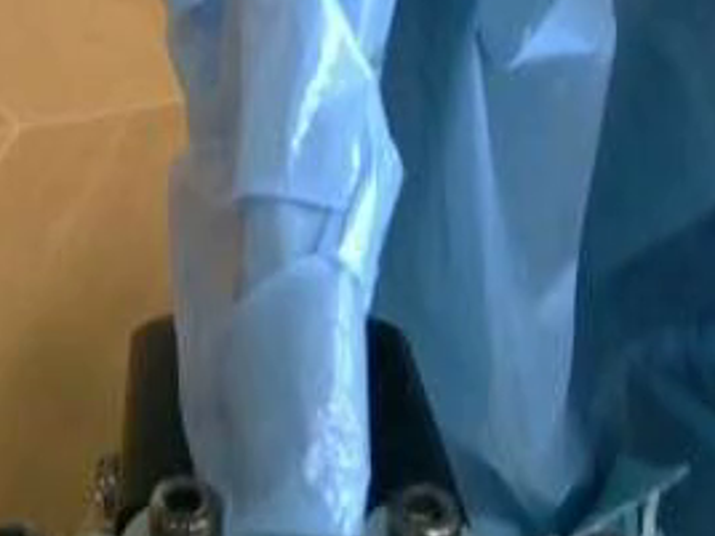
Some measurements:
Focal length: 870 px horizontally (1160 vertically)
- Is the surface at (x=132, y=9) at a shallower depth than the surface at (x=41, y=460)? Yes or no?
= no
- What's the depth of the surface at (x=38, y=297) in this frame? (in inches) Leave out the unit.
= 17.5
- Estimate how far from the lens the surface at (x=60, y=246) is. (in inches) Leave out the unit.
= 18.0
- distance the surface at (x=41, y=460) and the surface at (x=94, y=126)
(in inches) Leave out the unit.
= 6.1
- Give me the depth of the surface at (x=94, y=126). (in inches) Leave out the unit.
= 19.2
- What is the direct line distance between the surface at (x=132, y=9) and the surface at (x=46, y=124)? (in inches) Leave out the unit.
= 3.2
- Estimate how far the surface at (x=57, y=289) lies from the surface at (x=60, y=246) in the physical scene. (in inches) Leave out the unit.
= 0.8
